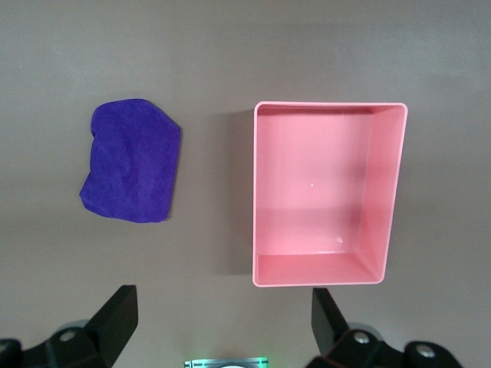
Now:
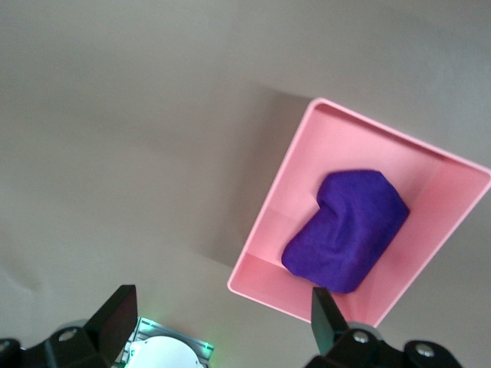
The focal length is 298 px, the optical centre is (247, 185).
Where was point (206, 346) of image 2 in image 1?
[260, 361]
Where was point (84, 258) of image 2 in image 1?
hidden
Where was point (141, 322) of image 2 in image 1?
[194, 364]
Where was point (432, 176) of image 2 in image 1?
[370, 128]
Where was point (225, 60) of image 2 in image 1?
[178, 107]
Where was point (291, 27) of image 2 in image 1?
[217, 64]
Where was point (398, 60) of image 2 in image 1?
[304, 57]
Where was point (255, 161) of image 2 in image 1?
[233, 175]
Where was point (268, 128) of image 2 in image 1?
[232, 144]
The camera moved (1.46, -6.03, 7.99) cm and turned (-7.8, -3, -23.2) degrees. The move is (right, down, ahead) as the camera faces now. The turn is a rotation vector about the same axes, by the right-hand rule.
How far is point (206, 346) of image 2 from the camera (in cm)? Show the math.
Same point in image 1: (260, 361)
Lens distortion: small
With the camera's turn undone = (260, 361) rotated by (7.8, 3, 23.2) degrees = (216, 305)
Disparity in y = 305 - 346 = -41 px
Pixels from centre = 305 - 185 = 120 px
Depth = (focal length · move down - pixels from centre · move ahead) / disparity = (298 · (-6.03) - 120 · 7.99) / (-41) = (-1796.94 - 958.8) / (-41) = -2755.74 / (-41) = 67.2 cm
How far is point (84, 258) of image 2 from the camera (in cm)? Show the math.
Same point in image 1: hidden, so can't triangulate
Depth by eye ≈ 62.7 cm
